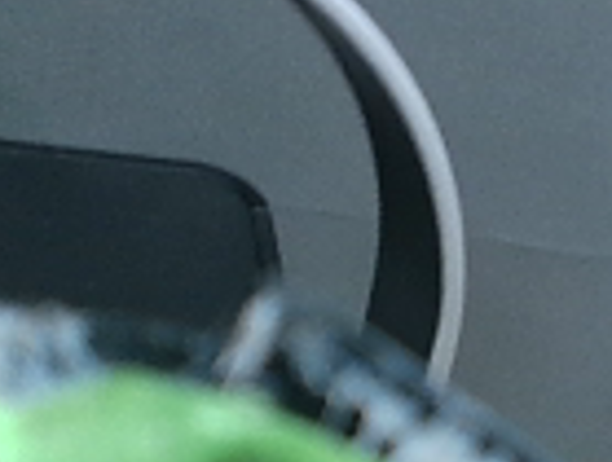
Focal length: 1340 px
**Guess how far point (600, 134) is from the lens. Roughly is fine. Say it as you would aloud.**
Fifty-five centimetres

**Depth to point (213, 103), please. Roughly is fine. Say it as you would aloud.**
Fifty-one centimetres

**Is point (77, 283) nearer to the camera than point (319, 257), or the other way round?**
Point (77, 283)

